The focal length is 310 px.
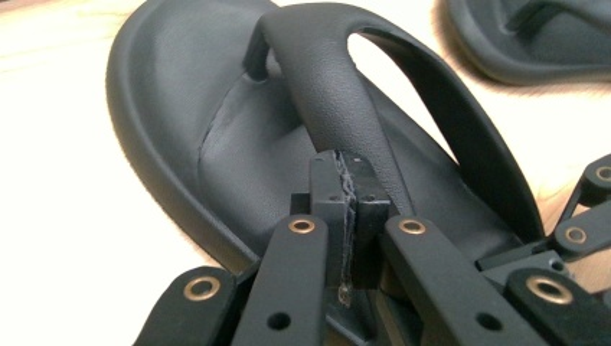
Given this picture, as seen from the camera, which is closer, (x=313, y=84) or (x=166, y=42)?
(x=313, y=84)

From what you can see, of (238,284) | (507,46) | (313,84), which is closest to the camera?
(238,284)

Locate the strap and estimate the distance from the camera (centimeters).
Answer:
(339, 101), 9.4 centimeters

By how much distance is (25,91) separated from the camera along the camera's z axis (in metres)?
0.128

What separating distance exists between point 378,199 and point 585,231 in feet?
0.229

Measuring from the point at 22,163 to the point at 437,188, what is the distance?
0.183 meters

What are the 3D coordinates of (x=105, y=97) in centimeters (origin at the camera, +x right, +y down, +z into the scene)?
(-8.6, -3.3, 13.4)

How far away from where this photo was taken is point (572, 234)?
0.094 meters

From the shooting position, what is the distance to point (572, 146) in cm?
23.3

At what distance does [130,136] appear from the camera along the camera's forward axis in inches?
4.64

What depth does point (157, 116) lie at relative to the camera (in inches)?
4.74

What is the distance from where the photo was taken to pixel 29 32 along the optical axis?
5.38 inches

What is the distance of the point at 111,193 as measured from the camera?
12.4cm

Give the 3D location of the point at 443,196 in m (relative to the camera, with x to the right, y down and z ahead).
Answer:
(0.072, 0.012, 0.164)

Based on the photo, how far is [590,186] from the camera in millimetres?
103

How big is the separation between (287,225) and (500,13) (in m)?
0.256

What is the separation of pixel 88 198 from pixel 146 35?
0.240 feet

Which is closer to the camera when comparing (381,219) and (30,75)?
(381,219)
